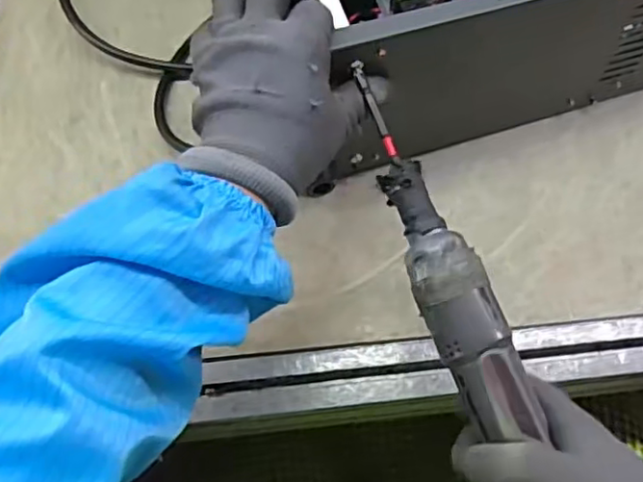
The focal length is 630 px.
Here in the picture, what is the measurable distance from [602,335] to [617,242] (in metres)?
0.076

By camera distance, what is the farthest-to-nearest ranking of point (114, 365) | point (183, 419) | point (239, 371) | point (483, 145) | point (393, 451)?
point (393, 451)
point (483, 145)
point (239, 371)
point (183, 419)
point (114, 365)

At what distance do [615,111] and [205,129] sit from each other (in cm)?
36.2

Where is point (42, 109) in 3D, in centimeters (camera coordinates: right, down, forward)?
(-23.0, -11.2, 55.6)

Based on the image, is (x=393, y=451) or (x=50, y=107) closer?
(x=50, y=107)

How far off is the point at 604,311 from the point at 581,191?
0.100m

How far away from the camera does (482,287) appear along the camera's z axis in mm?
336

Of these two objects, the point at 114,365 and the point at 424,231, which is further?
the point at 424,231

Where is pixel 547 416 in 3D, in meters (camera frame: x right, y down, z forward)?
(0.120, 0.093, 0.331)

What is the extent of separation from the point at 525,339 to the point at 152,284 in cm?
27.2

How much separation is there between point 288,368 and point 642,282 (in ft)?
0.878

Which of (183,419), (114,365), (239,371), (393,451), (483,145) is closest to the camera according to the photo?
(114,365)

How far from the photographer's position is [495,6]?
0.380m

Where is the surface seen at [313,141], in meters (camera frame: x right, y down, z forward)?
(-0.004, -0.054, 0.341)

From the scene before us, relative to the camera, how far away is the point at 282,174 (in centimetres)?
33.0

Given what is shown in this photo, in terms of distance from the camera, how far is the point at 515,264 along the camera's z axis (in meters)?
0.467

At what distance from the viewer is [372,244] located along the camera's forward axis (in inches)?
18.98

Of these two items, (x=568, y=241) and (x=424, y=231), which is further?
(x=568, y=241)

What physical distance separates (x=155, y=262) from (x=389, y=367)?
0.216m

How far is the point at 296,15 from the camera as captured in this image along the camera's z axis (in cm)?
34.8

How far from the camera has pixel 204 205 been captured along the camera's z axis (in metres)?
0.304

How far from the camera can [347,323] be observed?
18.18 inches

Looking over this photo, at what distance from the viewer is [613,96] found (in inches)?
19.85
